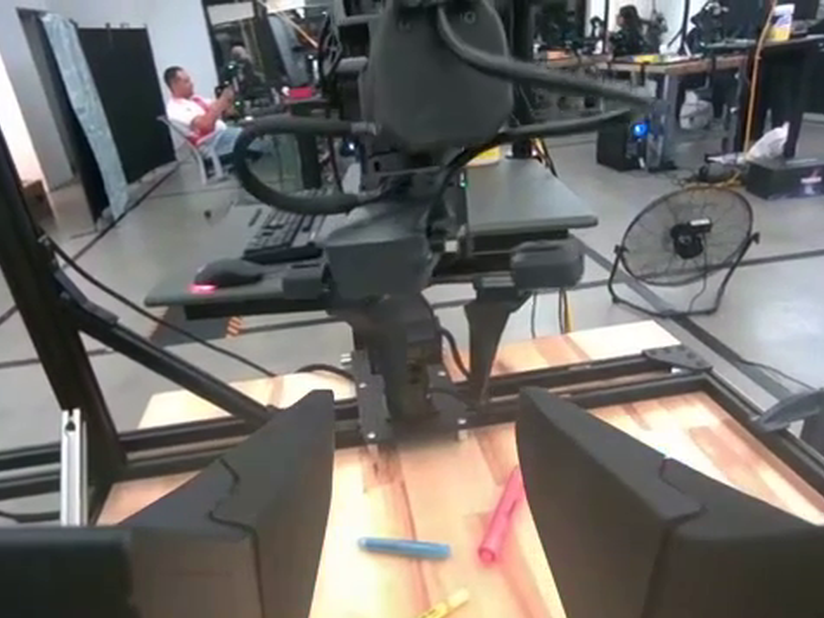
**What lateral offset separates the yellow marker near 459,598 from the gripper's fingertips? Answer in a sentence.**
Relative to the jaws, the side-to-side position of the yellow marker near 459,598 is 6.0 cm right.

**What is the depth gap between the gripper fingertips and the yellow marker near 459,598, along the approach direction only? Answer in a sentence.**
Along where the gripper points, the separation between its tips and the yellow marker near 459,598 is 26.2 cm.

**Give the up/down error between the gripper's forward axis and the yellow marker near 459,598, measured in the wrist camera view. Answer in a sentence.**
Looking through the wrist camera, the vertical separation between the gripper's forward line and the yellow marker near 459,598 is 33.3 cm down.

